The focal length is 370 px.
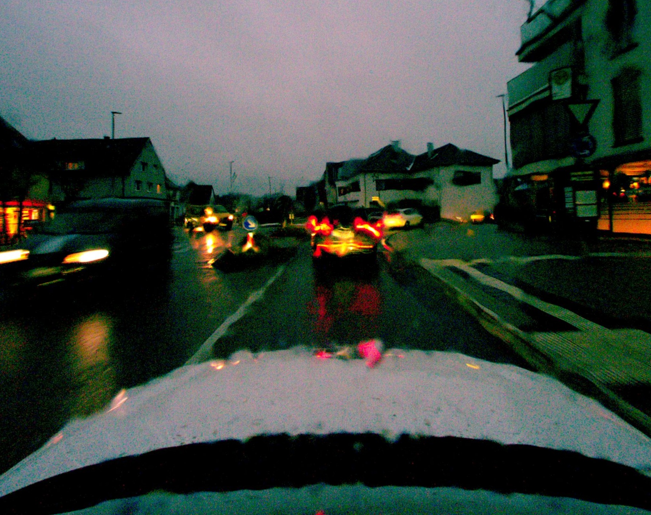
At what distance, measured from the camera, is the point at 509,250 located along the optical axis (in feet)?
35.4

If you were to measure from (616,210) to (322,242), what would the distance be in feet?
38.3

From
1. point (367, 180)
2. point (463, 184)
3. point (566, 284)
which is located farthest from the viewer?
point (367, 180)

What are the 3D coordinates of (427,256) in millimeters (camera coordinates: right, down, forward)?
(2797, -39, 10319)

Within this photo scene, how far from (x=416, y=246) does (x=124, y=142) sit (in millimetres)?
22277

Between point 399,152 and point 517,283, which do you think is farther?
point 399,152

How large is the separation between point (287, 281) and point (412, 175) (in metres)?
50.7

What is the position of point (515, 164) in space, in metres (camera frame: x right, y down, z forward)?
(9.79, -4.68, 18.48)

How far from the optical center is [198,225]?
28329 millimetres

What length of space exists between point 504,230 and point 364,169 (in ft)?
114

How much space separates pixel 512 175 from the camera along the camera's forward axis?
1880cm

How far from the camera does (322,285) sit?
974cm

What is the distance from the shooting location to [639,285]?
5.79 meters

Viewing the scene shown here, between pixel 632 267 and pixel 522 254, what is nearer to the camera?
pixel 632 267

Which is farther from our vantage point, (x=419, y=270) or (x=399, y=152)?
(x=399, y=152)

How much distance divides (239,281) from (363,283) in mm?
2627

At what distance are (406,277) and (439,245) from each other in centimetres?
618

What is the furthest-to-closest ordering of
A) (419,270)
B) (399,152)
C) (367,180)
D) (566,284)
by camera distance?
(399,152), (367,180), (419,270), (566,284)

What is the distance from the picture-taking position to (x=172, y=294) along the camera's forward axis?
6.91m

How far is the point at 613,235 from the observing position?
13.5 metres

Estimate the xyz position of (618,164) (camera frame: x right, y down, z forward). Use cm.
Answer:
(1104, -344, 1340)

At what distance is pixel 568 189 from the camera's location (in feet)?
50.6

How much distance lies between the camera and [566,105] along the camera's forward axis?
26.3 ft
